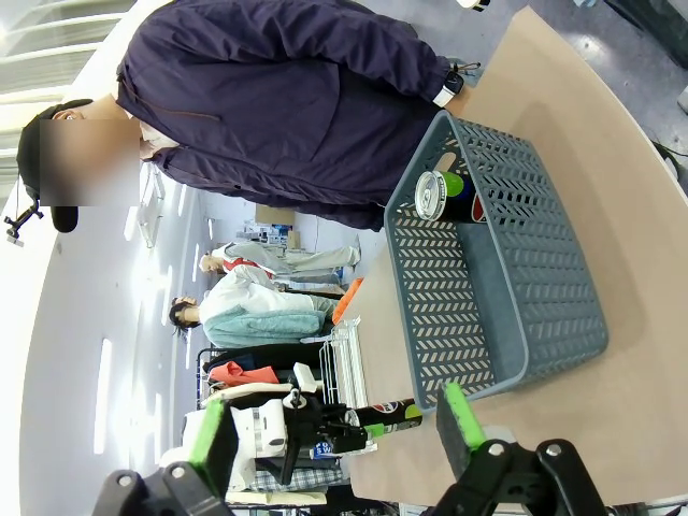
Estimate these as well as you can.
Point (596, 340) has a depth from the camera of 336 millimeters.
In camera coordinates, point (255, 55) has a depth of 584 millimeters.
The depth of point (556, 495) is 74 millimeters.
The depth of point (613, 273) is 350 millimeters.
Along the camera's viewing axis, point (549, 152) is 439 millimeters out.
